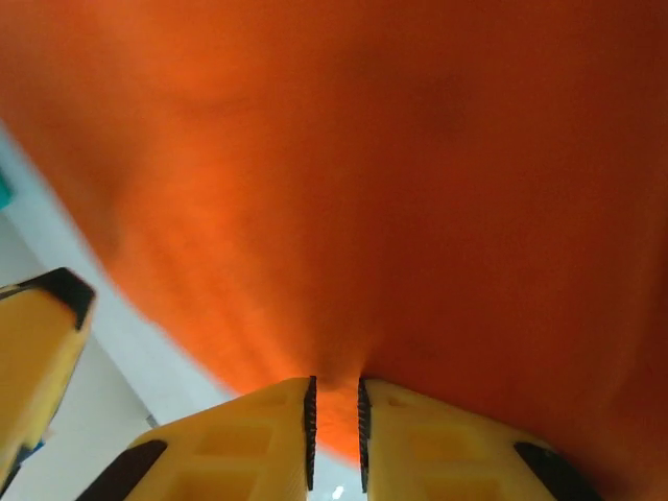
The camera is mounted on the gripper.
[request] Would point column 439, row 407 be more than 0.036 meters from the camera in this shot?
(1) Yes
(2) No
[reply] (1) Yes
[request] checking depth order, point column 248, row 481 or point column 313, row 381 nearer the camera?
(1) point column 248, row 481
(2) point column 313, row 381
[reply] (1) point column 248, row 481
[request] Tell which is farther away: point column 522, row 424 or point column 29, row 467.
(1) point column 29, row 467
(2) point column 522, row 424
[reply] (1) point column 29, row 467
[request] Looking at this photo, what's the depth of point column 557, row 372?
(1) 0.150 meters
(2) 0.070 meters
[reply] (2) 0.070 meters
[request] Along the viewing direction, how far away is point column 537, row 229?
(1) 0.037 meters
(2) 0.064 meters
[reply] (2) 0.064 meters
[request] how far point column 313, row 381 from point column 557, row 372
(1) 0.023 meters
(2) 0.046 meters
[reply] (2) 0.046 meters
